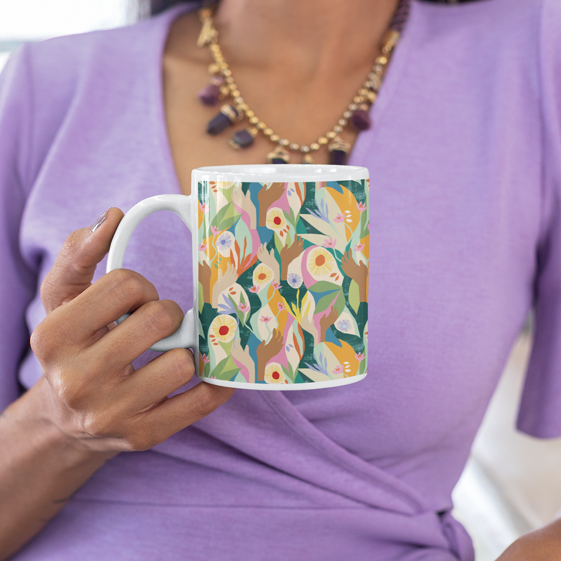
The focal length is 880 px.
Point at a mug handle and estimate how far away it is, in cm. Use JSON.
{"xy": [120, 246], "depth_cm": 38.4}
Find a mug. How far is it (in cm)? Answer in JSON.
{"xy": [271, 274], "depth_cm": 36.3}
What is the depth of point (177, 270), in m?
0.486
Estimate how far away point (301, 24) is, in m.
0.571
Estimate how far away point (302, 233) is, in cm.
36.2
